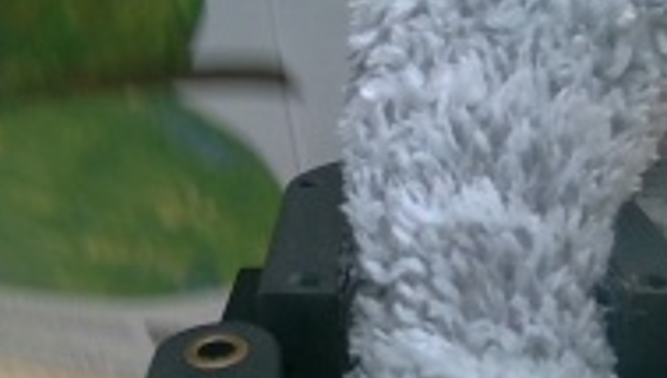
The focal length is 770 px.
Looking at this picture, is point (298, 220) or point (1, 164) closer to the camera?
point (298, 220)

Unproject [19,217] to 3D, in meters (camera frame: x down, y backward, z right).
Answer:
(0.005, -0.149, -0.059)

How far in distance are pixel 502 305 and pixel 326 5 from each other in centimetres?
4.9

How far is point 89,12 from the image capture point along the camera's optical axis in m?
0.11

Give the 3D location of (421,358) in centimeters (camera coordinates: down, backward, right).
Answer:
(1.5, -6.8, 0.8)

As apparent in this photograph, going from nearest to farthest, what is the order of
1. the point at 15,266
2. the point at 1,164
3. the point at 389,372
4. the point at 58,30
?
the point at 389,372
the point at 58,30
the point at 1,164
the point at 15,266

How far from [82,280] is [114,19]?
2.74 inches

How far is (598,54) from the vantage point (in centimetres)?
7.0

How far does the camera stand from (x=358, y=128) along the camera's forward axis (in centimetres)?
7.6

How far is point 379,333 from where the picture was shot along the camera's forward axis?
0.07 meters

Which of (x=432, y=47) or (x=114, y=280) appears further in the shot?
(x=114, y=280)

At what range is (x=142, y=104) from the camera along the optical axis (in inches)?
4.76

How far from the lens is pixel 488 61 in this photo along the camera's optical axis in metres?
0.07

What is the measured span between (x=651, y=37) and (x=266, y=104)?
53 mm

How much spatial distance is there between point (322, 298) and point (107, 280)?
0.325 feet

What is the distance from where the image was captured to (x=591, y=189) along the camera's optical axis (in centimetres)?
7.1

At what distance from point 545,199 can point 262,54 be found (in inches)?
1.98

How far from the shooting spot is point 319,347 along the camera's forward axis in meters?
0.07

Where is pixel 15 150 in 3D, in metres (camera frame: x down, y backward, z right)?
(-0.007, -0.135, -0.054)

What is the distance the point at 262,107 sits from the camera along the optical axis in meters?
0.11

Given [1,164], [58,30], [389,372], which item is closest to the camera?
[389,372]

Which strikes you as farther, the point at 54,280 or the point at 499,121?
the point at 54,280
